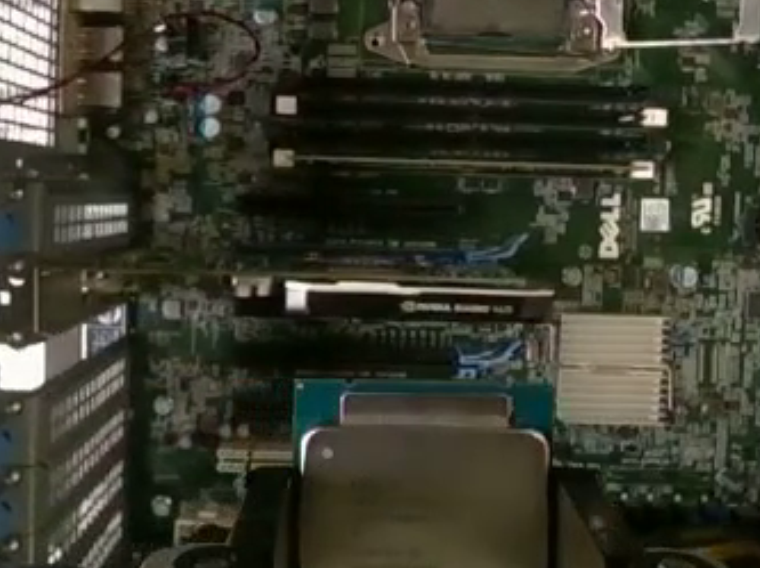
70mm of clearance, enough for the heatsink? yep
I want to know how far the cpu is from the camera. Report lengths in millimetres. 156mm
the depth at the heatsink in millimetres? 364mm
Measure the straight-line distance from the heatsink seen at x=610, y=366 to the cpu seen at x=425, y=534. Report lengths in millimetres. 227mm
